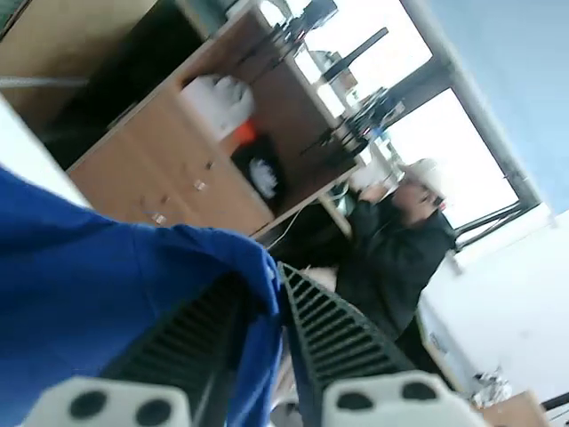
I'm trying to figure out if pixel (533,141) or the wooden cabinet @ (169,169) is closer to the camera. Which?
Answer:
the wooden cabinet @ (169,169)
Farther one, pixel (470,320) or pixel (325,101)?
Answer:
pixel (470,320)
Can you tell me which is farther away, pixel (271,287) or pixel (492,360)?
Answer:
pixel (492,360)
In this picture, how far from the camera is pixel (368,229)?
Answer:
1.60 metres
